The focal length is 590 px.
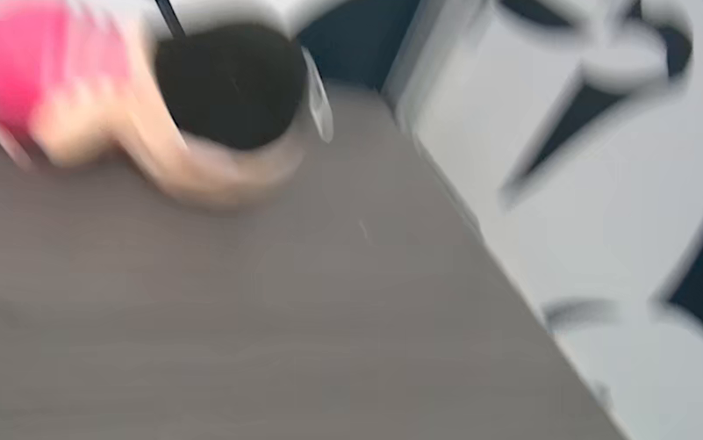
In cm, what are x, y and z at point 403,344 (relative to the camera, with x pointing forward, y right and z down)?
(31.1, 2.3, 6.1)

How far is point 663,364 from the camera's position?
1.284ft

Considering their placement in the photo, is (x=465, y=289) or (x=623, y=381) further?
(x=623, y=381)

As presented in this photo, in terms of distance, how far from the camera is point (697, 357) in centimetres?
37.7

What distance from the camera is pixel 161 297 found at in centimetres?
26.6

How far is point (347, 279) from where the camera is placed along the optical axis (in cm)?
33.3

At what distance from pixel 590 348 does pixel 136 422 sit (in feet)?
1.079

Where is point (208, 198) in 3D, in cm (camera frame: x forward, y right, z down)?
(32.7, -8.4, -1.1)

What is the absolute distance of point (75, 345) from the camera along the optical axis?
0.227 metres

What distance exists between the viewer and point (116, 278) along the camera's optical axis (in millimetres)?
263

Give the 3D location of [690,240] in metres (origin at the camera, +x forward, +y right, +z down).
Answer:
(0.385, 0.194, 0.012)

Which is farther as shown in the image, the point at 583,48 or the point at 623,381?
the point at 583,48

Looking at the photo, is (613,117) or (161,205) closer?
(161,205)

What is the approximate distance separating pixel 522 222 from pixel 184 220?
28.8 centimetres

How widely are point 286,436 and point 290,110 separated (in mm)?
146

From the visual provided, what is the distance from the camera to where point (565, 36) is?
0.475 metres

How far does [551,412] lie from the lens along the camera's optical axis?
0.320 m

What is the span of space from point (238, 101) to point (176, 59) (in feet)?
0.131

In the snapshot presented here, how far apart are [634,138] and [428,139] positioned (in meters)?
0.212

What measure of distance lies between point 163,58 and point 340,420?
18.5 cm

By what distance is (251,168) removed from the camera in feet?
0.937

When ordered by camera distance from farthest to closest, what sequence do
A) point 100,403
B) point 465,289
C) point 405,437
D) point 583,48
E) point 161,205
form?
1. point 583,48
2. point 465,289
3. point 161,205
4. point 405,437
5. point 100,403

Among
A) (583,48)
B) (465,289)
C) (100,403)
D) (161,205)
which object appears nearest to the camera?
(100,403)
